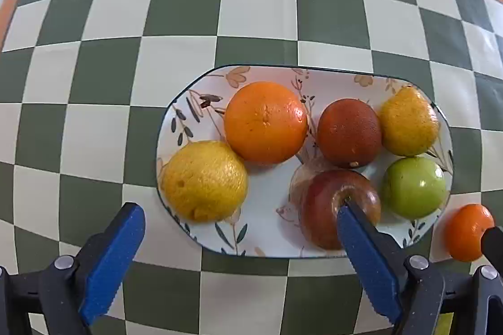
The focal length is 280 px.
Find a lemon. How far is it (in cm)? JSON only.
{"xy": [204, 180], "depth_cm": 17.3}
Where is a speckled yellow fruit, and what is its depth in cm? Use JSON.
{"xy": [409, 127], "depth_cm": 18.5}
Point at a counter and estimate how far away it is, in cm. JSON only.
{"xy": [259, 12], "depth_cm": 26.3}
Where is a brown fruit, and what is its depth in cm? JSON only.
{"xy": [349, 131], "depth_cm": 18.7}
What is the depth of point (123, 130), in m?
0.248
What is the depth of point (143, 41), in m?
0.261
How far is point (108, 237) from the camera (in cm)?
8.9
